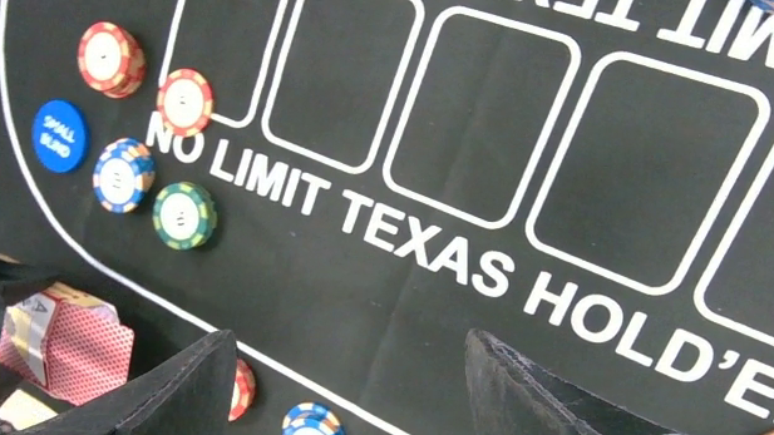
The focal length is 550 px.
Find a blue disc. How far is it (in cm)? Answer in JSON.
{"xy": [59, 131], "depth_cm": 36.9}
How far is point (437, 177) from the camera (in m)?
0.28
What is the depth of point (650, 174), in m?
0.24
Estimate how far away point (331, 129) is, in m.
0.30
